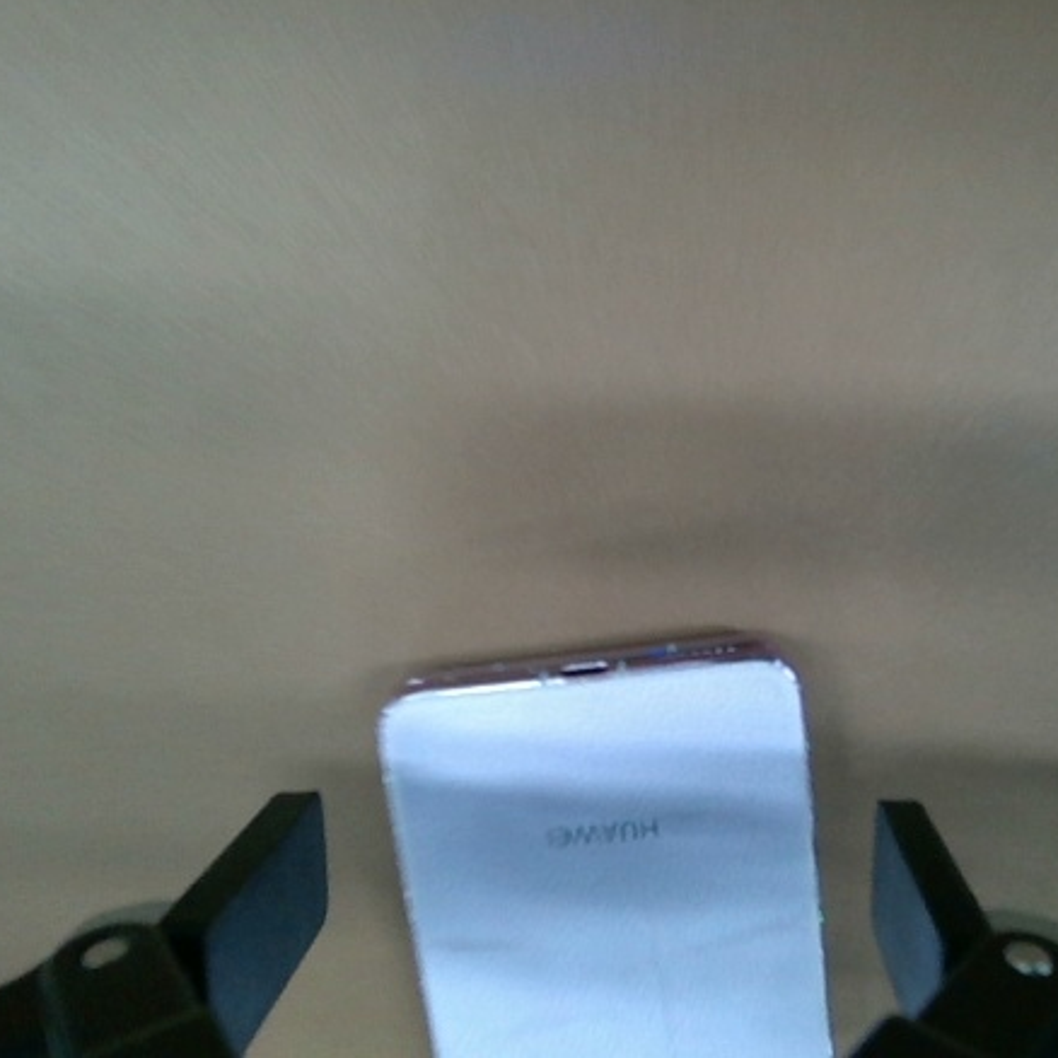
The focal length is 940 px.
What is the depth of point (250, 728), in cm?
17.7
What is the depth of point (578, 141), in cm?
16.6
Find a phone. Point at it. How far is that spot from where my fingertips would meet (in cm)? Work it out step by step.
Where the fingertips would meet: at (608, 822), depth ≈ 16.4 cm
Phone: at (602, 810), depth ≈ 17.2 cm
Ahead = object depth - fingertip depth = 17.2 - 16.4 = 0.8 cm
Right of the fingertips ≈ -0.2 cm
Down from the fingertips ≈ 0.1 cm
Total distance = √(ahead² + right² + down²) = √(0.8² + (-0.2)² + 0.1²) = 0.8 cm
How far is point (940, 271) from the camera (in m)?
0.174
